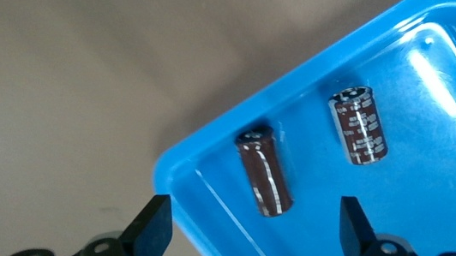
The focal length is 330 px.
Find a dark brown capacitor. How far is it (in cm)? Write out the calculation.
Pixel: (255, 145)
Edge pixels: (252, 130), (275, 215)
Size in pixels = √((275 - 252)² + (215 - 130)²) = 88 px
Real size ≈ 6.5 cm
Depth = focal length × real size / size in pixels = 330 × 6.5 / 88 = 24.4 cm
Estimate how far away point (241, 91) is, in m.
0.251
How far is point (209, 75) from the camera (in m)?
0.252
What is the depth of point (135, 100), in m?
0.267
